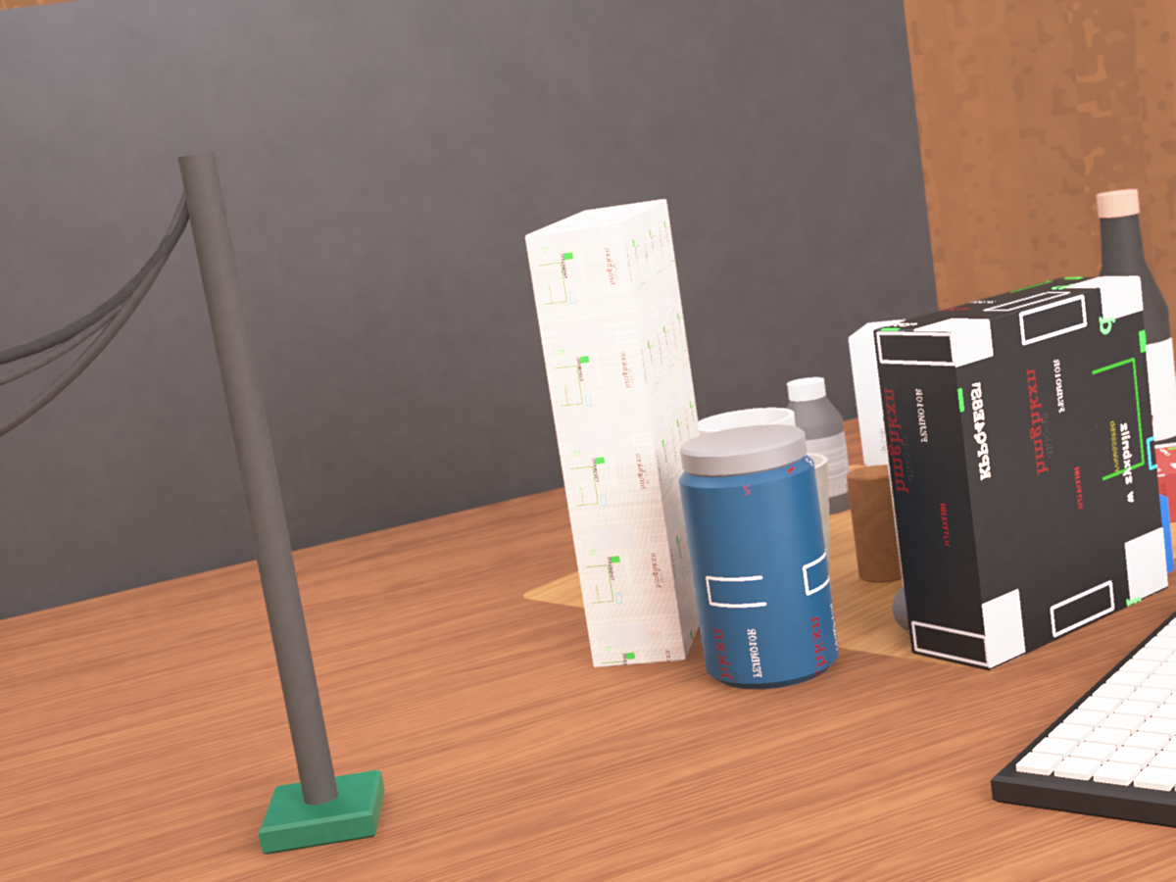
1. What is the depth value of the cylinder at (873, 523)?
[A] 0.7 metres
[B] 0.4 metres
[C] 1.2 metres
[C] 1.2 metres
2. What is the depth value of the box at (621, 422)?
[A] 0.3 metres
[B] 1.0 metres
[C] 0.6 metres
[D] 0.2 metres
[B] 1.0 metres
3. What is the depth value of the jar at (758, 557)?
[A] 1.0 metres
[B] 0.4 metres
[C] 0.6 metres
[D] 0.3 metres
[A] 1.0 metres
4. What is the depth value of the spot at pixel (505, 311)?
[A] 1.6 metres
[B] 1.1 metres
[A] 1.6 metres
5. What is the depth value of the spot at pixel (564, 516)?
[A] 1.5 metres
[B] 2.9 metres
[A] 1.5 metres
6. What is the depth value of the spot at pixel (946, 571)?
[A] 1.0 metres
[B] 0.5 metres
[A] 1.0 metres
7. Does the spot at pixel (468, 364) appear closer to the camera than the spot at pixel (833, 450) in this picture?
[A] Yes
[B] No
[B] No
